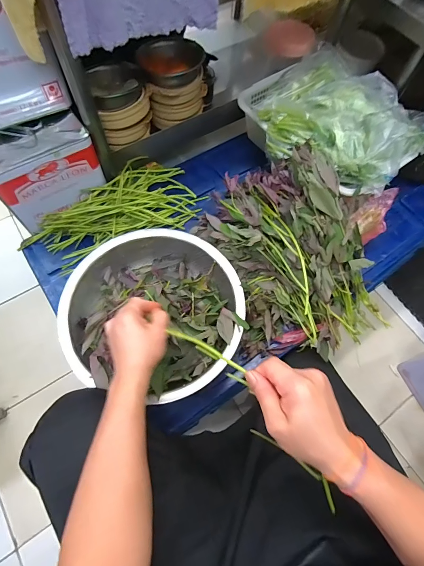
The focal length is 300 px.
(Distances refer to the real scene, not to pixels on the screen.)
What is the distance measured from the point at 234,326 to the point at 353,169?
0.448 meters

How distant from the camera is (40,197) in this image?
2.353 feet

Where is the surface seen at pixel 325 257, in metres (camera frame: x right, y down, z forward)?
(0.244, -0.055, 0.641)

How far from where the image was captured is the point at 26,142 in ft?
2.162

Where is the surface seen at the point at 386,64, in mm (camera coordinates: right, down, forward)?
(621, -777, 1057)

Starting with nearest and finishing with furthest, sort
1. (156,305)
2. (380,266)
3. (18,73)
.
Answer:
(156,305), (18,73), (380,266)

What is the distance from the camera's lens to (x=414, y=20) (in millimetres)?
726

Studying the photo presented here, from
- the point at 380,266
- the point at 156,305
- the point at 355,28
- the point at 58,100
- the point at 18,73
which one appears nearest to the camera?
the point at 156,305

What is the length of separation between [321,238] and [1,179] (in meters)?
0.688

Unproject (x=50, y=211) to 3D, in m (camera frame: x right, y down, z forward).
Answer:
(-0.412, -0.183, 0.759)

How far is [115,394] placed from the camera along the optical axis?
39.8 centimetres

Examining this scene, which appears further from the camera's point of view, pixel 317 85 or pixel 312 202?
pixel 317 85

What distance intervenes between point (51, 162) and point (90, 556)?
2.246ft

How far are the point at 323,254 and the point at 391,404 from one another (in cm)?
84.6

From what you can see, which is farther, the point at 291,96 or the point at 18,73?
the point at 291,96

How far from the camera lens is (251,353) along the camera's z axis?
0.649 meters

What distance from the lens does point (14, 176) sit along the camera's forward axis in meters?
0.632

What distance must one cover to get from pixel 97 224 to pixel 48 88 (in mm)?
297

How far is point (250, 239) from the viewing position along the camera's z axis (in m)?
0.617

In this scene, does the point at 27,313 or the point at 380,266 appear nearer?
the point at 380,266

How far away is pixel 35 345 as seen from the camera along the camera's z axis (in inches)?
46.71

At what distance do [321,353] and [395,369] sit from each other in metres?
0.794

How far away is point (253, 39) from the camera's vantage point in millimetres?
1149
